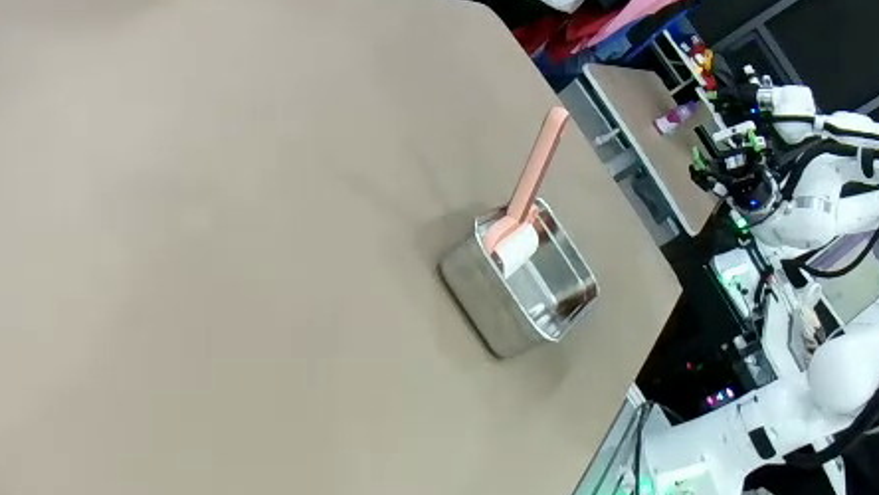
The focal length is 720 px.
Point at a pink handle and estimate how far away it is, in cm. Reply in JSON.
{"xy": [519, 208], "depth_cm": 63.9}
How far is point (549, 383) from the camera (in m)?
0.682
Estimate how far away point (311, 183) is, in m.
0.547
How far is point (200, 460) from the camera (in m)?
0.362
